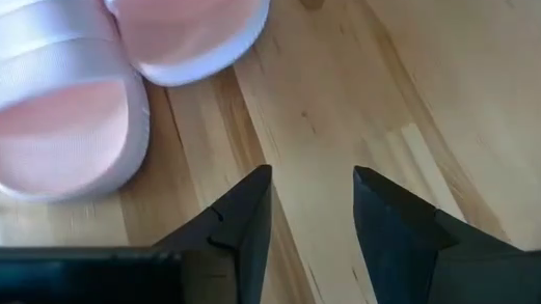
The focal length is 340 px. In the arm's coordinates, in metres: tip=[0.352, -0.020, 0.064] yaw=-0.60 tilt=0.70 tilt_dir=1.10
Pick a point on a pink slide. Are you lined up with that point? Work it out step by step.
Pink slide: at (31, 83)
Going straight down, the gripper lands at: (323, 208)
Offset right in the picture ≈ -0.133 m
Offset up in the picture ≈ 0.053 m
Picture right, in the arm's axes = (cos(yaw), sin(yaw)) = (cos(-0.60), sin(-0.60)) = (0.825, -0.565)
Picture up, in the arm's axes = (-sin(yaw), cos(yaw)) = (0.565, 0.825)
Move = offset right × picture right + offset up × picture up = -0.133 × (0.825, -0.565) + 0.053 × (0.565, 0.825) = (-0.080, 0.119) m
Target = tip + move = (0.352, -0.020) + (-0.080, 0.119) = (0.272, 0.099) m
Length of the move = √((-0.080)² + 0.119²) = 0.143 m
Lined up (within 0.02 m)? 0.143 ≥ 0.02, so no
